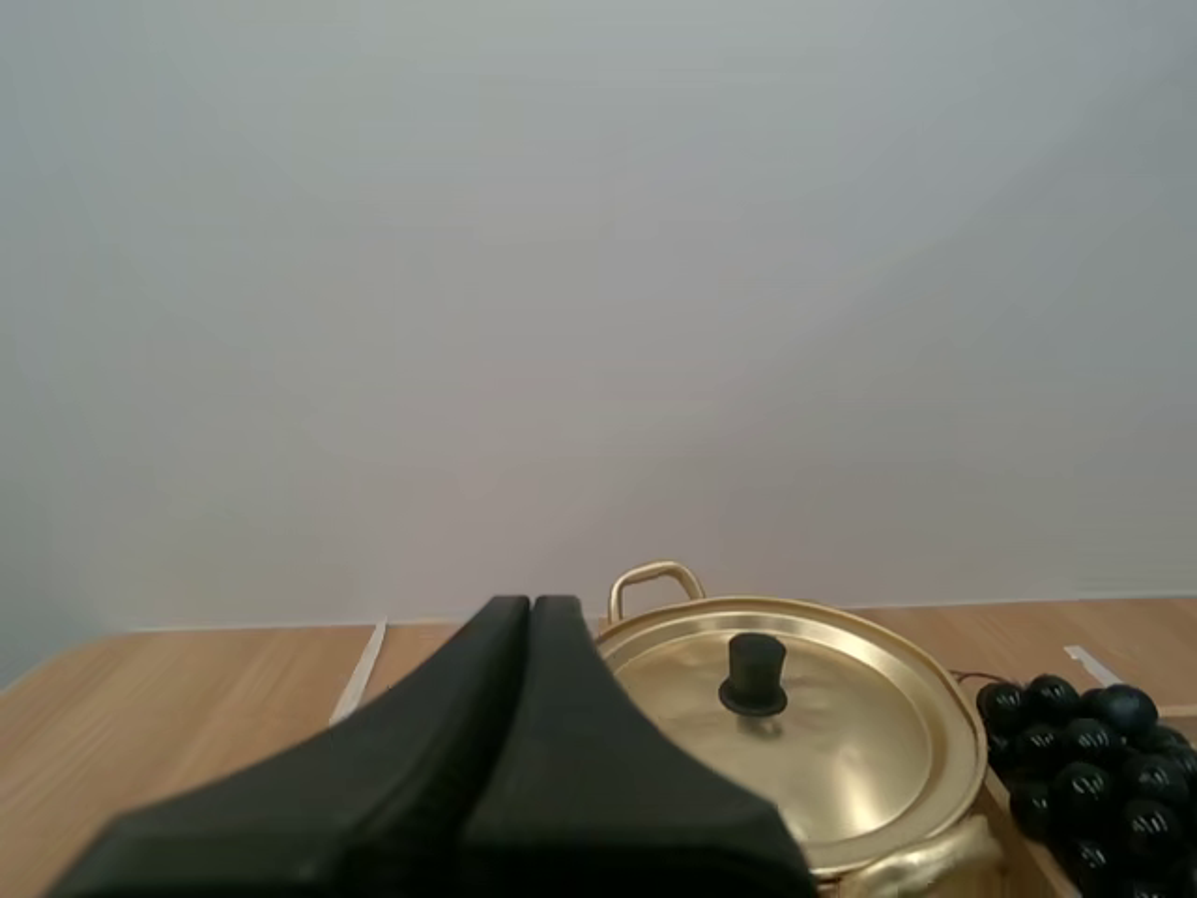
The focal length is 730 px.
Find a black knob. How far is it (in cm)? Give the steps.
Position in the image: (754, 693)
Endpoints: (752, 633), (752, 715)
Span in the image = 715 − 633 = 82 px
Actual span ≈ 3.2 cm
Distance from the camera = focal length × actual span / span in the image = 730 × 3.2 / 82 = 28.5 cm
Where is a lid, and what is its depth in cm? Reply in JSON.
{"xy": [808, 702], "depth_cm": 29.5}
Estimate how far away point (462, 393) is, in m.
0.461
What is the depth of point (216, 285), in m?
0.435
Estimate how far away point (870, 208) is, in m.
0.430
